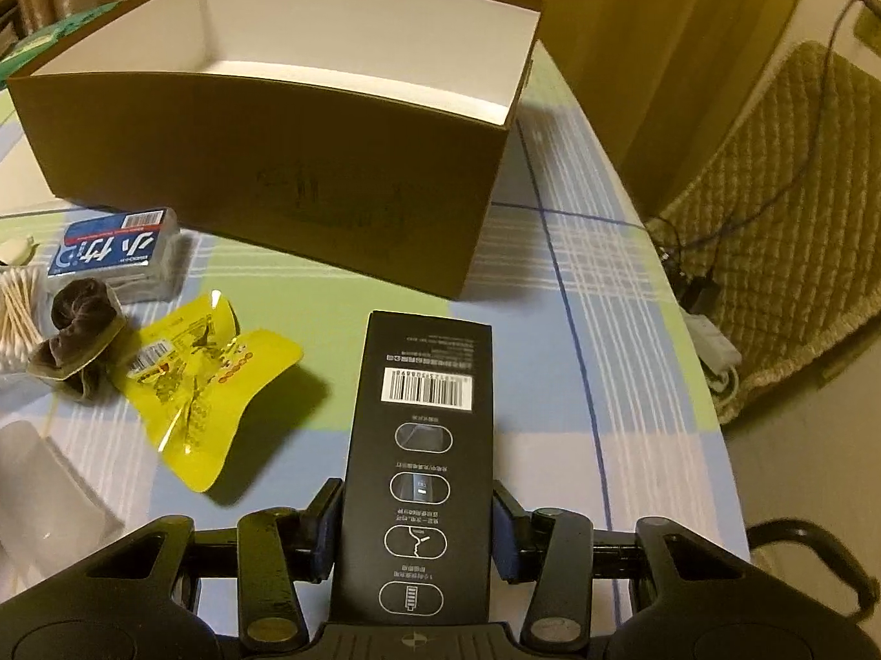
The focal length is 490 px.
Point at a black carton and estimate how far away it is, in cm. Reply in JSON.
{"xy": [413, 562], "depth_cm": 10.6}
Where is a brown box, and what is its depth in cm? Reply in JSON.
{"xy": [326, 113], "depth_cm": 18.6}
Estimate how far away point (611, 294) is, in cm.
29.4
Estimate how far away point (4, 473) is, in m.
0.18
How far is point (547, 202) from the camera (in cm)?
33.2
